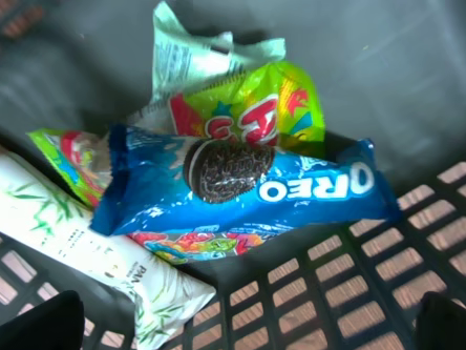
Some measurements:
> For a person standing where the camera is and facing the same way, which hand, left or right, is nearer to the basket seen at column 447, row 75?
right
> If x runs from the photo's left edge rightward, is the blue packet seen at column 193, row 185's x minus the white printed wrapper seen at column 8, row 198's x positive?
yes
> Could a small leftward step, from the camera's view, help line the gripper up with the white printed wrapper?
yes
